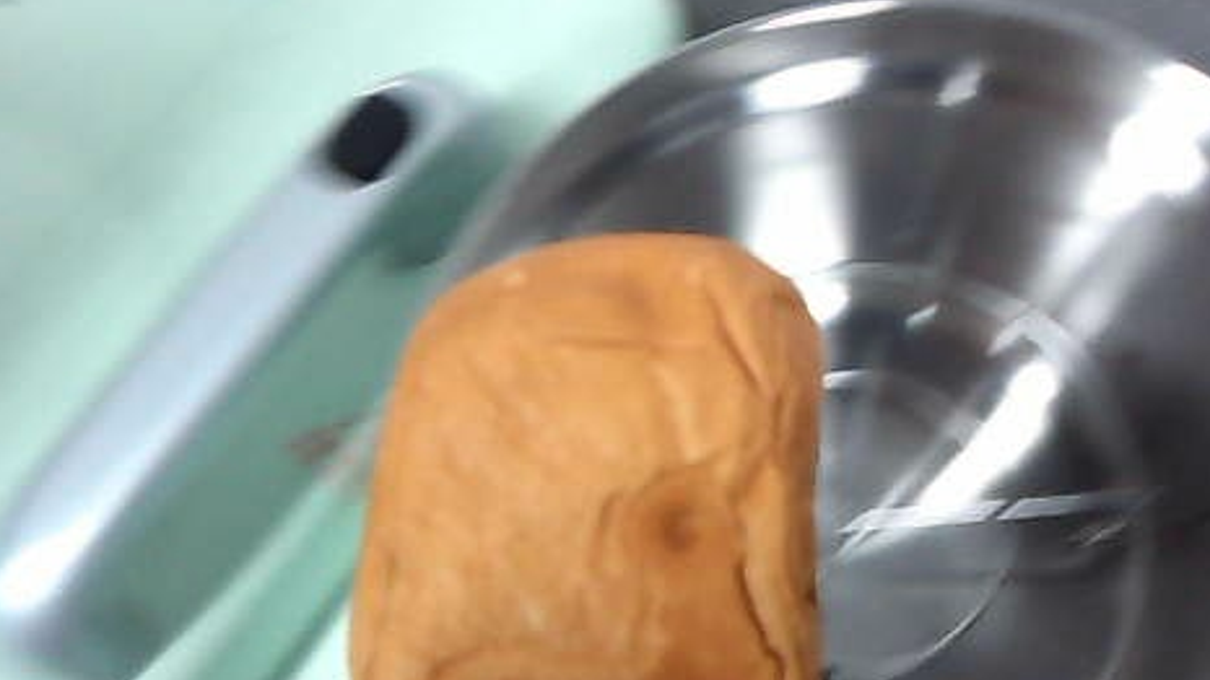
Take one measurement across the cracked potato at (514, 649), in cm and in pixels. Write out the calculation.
True span: about 4.2 cm
Edges: (349, 648), (819, 652)
Span in pixels = sqrt((819 - 349)^2 + (652 - 648)^2) = 470 px
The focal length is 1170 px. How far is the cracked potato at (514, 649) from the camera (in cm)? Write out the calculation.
Depth = focal length * true span / span in pixels = 1170 * 4.2 / 470 = 10.5 cm
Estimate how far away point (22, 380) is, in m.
0.26
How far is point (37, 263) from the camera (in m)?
0.27
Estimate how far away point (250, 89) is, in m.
0.27
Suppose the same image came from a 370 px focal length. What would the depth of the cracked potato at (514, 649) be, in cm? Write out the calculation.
Depth = focal length * true span / span in pixels = 370 * 4.2 / 470 = 3.3 cm
